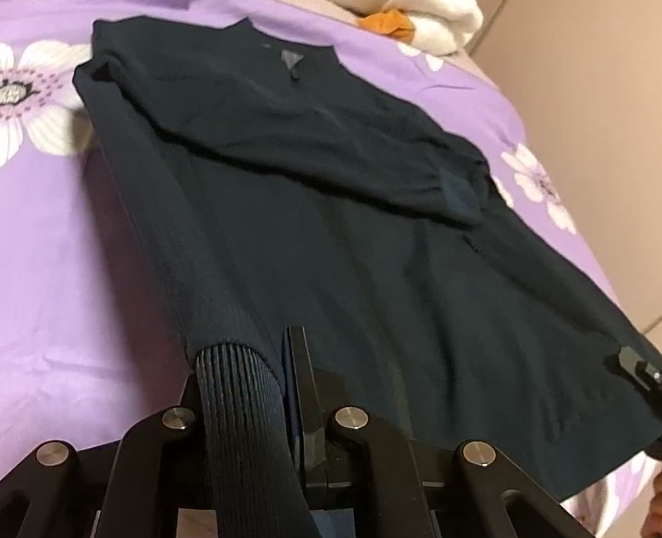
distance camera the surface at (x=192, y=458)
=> Roughly 3.0 inches.
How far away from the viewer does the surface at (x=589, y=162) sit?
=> Roughly 41.5 inches.
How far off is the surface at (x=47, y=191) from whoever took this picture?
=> Roughly 9.4 inches.
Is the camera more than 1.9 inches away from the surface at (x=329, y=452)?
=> Yes.
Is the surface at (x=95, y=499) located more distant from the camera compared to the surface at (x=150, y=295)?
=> No.
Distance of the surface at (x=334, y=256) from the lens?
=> Roughly 13.0 inches.
